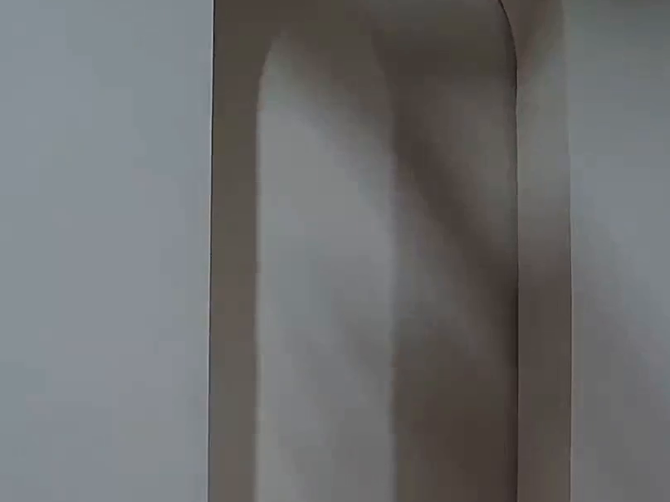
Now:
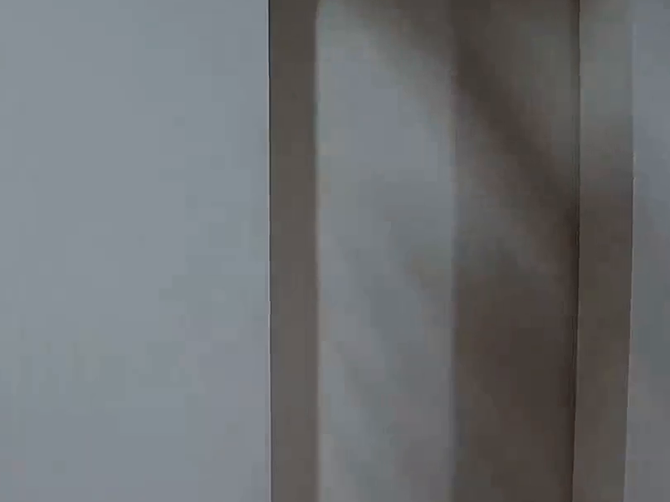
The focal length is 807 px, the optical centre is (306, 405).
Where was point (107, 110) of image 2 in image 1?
[44, 170]
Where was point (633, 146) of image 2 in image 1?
[570, 224]
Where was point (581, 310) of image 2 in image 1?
[521, 387]
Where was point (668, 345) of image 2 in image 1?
[609, 421]
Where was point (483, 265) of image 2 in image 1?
[424, 340]
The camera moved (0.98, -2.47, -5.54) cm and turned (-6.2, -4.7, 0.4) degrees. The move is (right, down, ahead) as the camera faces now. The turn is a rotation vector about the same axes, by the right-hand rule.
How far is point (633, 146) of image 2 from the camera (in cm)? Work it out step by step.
Same point in image 1: (570, 224)
Lens distortion: too large to triangulate
Depth by eye ≈ 166.4 cm
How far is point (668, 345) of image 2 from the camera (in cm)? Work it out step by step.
Same point in image 1: (609, 421)
Lens distortion: too large to triangulate
Depth by eye ≈ 173.6 cm
